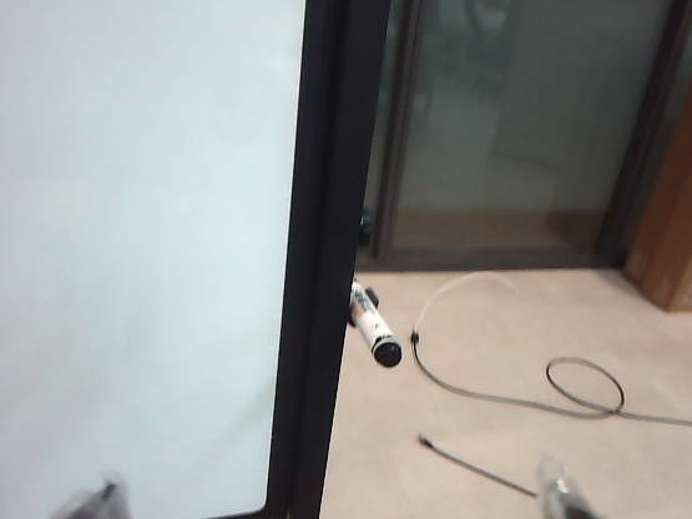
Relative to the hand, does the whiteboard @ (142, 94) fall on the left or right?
left

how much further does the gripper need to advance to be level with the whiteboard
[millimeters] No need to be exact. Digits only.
195

